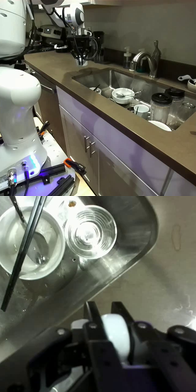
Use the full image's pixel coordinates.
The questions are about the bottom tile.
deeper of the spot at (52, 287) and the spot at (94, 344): The spot at (52, 287).
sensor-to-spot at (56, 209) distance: 39.1 centimetres.
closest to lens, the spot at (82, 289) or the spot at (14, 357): The spot at (14, 357).
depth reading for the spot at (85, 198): 39.0 centimetres.
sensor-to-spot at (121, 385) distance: 7.7 centimetres.
